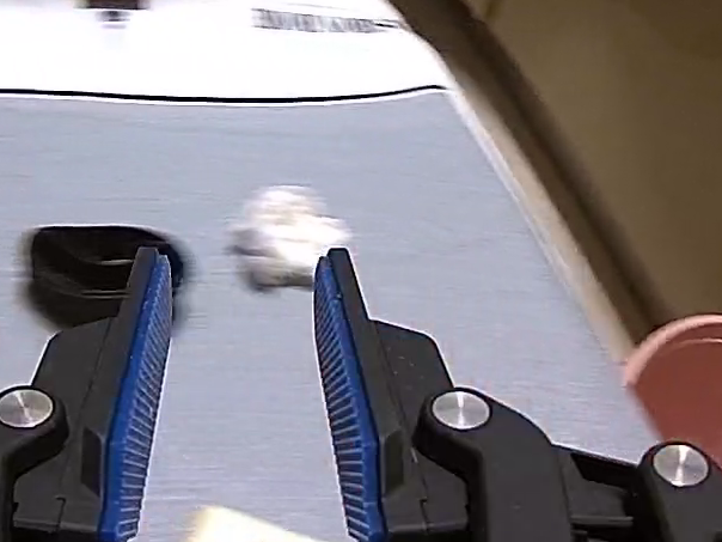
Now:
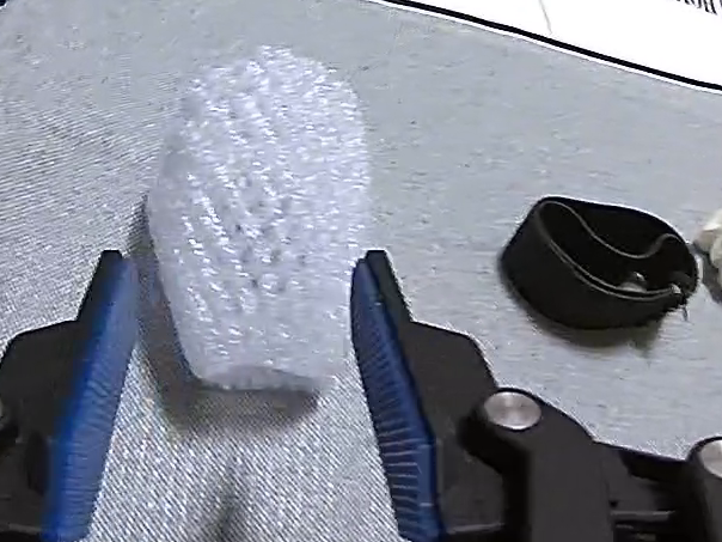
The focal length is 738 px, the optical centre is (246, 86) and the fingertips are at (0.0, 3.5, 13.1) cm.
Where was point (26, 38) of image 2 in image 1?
out of view
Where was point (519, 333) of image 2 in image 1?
[34, 336]
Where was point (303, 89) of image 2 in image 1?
out of view
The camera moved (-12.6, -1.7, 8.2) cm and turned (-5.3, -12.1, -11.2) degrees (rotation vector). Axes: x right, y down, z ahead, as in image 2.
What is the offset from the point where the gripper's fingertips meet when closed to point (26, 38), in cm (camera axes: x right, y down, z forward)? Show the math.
Same point in image 1: out of view, so can't triangulate
Depth ~ 23.6 cm
Right of the camera ~ -7.3 cm
Down from the camera ~ -1.6 cm
Offset = (right, down, depth) - fingertips = (-7.3, -1.6, 23.6) - (0.0, 3.5, 13.1) = (-7.3, -5.1, 10.5) cm
Between the fingers? no
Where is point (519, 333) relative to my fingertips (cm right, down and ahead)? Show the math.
Same point in image 1: (34, 336)
Lens distortion: too large to triangulate
Depth ~ 21.3 cm
Right of the camera ~ 8.6 cm
Down from the camera ~ 7.8 cm
Offset = (right, down, depth) - fingertips = (8.6, 7.8, 21.3) - (0.0, 3.5, 13.1) = (8.6, 4.3, 8.2) cm
Between the fingers? no
